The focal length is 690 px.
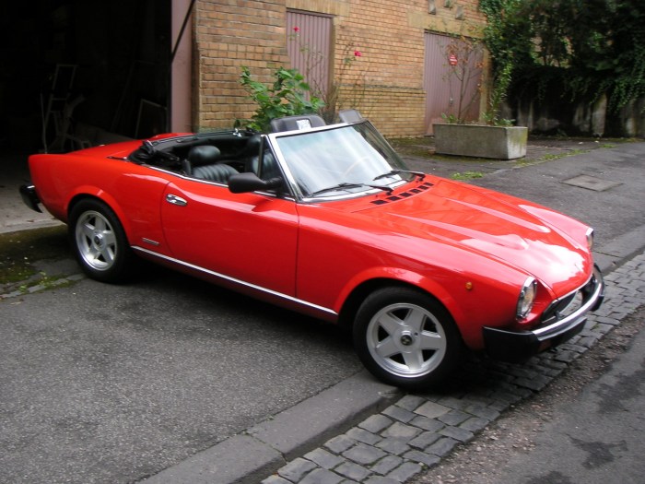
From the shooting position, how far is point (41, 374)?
12.9ft

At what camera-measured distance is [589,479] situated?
3.23 m

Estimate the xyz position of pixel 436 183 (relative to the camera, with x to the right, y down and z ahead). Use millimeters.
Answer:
(845, -431, 5148)

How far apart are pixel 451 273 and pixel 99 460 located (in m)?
1.95

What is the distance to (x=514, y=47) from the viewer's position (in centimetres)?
1605

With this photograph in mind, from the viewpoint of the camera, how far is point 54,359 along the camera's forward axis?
13.6 ft

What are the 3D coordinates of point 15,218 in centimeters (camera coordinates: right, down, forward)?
(-318, -25, 717)

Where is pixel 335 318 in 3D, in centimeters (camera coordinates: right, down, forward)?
(8, 46, 418)

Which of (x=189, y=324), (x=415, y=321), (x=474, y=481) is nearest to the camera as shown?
(x=474, y=481)

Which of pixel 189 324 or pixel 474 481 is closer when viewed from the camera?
pixel 474 481

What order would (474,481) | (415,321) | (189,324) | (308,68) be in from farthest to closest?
(308,68), (189,324), (415,321), (474,481)

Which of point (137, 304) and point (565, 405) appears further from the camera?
point (137, 304)

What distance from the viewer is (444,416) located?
3.74 m

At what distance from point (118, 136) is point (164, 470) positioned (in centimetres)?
784

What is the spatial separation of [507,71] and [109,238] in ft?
29.4

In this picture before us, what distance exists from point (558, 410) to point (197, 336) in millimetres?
2273

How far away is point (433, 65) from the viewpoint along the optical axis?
15.2 m

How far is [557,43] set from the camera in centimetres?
1567

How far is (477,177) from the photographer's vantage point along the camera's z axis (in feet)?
32.3

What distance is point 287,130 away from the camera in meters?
4.79

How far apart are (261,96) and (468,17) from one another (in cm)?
924

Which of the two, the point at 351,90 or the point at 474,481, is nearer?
the point at 474,481

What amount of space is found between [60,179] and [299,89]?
4.63 m
